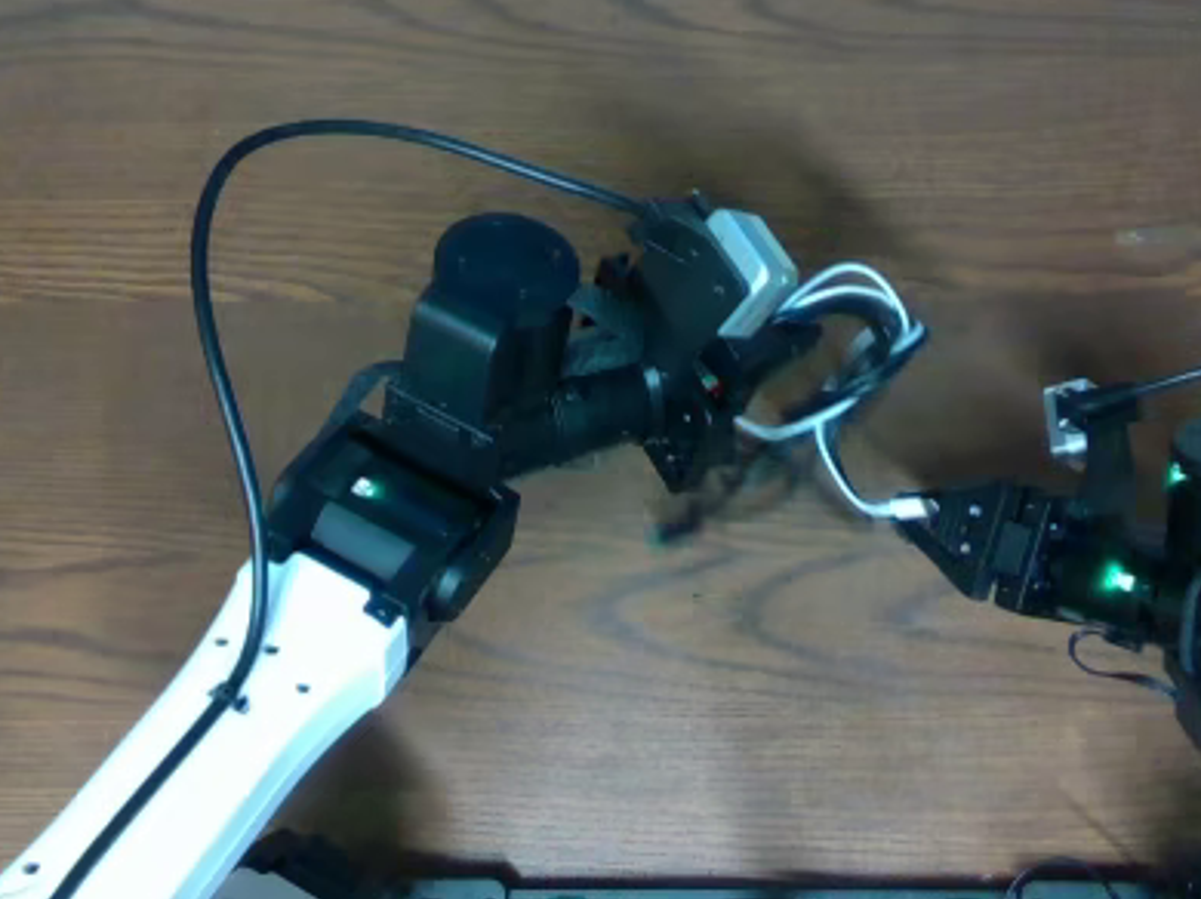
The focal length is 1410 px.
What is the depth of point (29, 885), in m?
0.435
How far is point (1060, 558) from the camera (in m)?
0.730
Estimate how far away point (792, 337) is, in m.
0.662
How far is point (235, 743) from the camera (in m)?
0.473
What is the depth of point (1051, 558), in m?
0.733
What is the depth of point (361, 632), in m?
0.503
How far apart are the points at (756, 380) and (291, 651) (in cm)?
27.1
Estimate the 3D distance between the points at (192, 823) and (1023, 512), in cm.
44.2
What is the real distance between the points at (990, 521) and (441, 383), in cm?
34.9
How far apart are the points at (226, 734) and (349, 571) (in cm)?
7.3
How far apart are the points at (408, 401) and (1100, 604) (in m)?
0.381
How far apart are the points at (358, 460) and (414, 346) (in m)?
0.055
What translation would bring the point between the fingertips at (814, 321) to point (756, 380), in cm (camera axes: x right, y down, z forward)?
-3.0, 2.9, -1.4
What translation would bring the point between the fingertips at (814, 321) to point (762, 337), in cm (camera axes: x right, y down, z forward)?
-3.0, 0.9, -4.9
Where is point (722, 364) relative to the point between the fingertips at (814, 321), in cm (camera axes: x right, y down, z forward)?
-4.9, 2.2, -7.3
